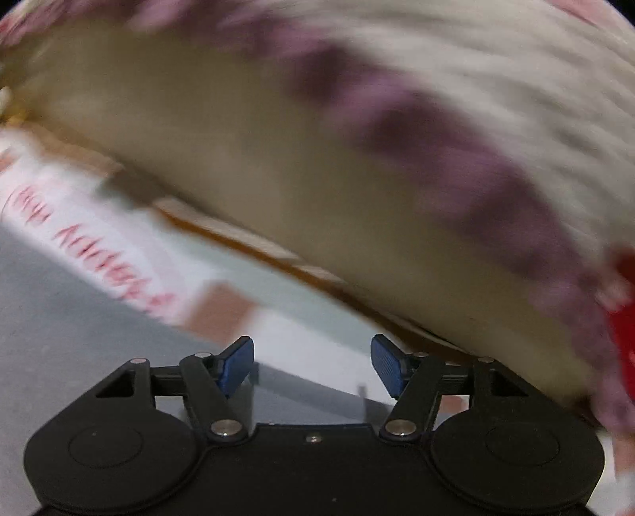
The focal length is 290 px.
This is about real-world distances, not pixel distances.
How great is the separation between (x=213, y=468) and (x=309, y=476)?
0.018m

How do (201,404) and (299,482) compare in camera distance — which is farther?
(201,404)

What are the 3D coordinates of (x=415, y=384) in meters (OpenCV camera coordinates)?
(0.029, 0.032, 0.074)

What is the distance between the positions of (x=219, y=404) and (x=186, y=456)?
21 millimetres

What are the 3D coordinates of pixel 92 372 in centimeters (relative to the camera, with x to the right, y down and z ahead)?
(-14.7, 6.8, 14.7)

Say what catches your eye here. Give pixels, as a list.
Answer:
- tan panel [238,159]

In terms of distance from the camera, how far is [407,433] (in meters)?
0.053

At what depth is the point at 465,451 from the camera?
0.146 ft

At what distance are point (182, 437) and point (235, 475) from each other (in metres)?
0.015

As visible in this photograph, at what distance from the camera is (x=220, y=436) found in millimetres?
53

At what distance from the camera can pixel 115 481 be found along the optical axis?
0.107 ft

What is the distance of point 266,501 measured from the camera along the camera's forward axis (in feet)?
0.121

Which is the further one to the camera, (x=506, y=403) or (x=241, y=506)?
(x=506, y=403)

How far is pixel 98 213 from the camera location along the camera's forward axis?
9.20 inches

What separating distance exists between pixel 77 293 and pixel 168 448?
20.6 centimetres

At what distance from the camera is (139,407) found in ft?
0.188

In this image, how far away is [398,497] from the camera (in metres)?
0.037
